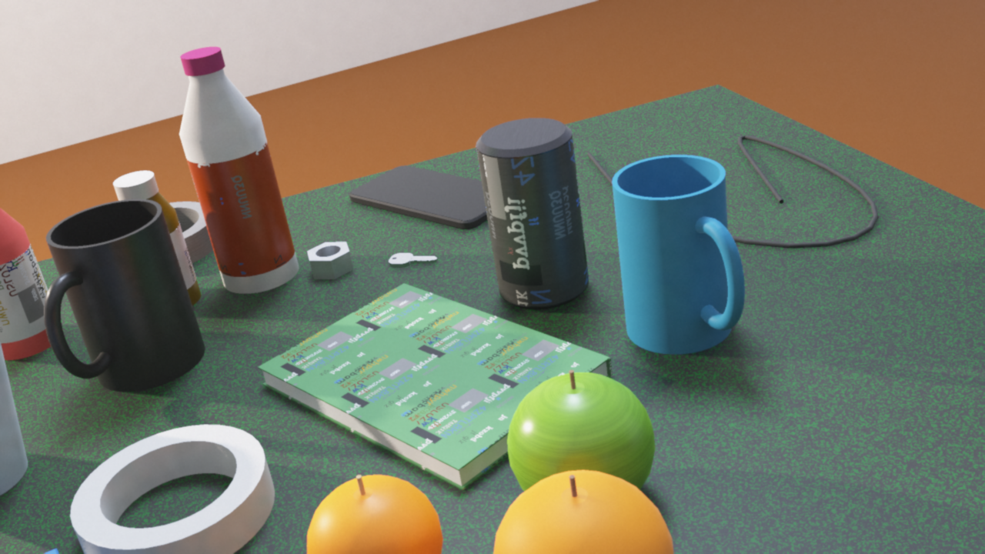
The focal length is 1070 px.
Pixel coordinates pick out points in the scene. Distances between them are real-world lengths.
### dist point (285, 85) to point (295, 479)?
Approx. 3785mm.

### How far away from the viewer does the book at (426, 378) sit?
Approx. 669mm.

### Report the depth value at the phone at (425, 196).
Approx. 947mm.

